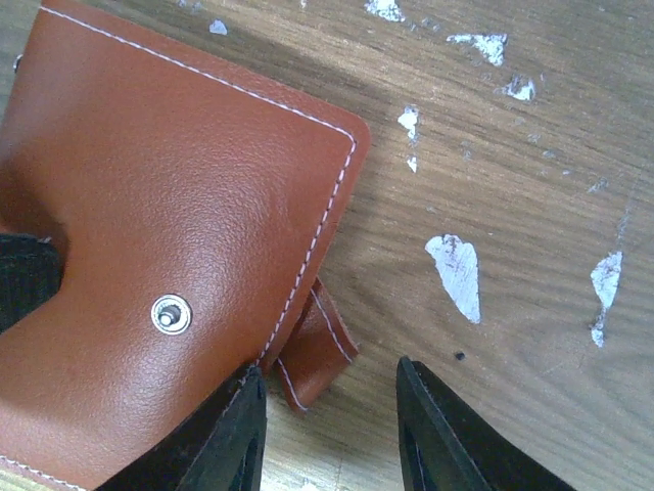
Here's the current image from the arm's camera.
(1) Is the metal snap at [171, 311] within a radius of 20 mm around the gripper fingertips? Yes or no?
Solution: No.
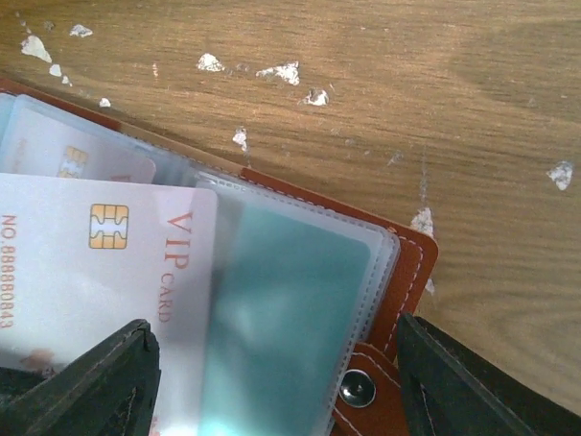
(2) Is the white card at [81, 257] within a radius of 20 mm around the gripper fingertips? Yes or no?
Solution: No.
